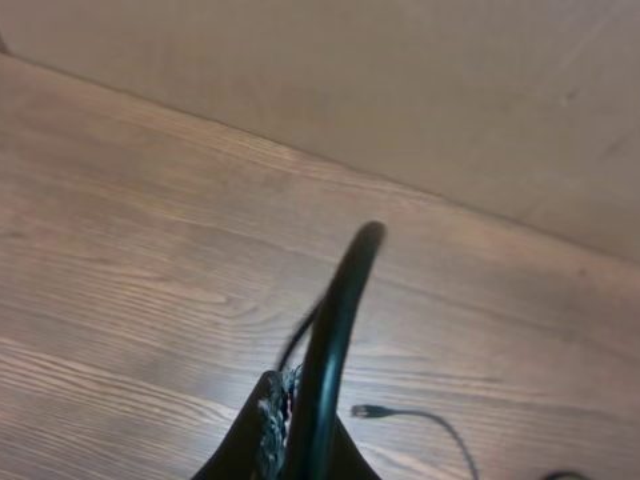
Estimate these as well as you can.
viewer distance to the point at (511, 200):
26.3 in
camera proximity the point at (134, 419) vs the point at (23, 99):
the point at (134, 419)
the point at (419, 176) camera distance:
26.1 in
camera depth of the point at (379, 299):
23.1 in
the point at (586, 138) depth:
21.5 in
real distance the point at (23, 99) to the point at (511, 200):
28.5 in
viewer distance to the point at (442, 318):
23.6 in
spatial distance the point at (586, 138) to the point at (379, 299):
12.7 in
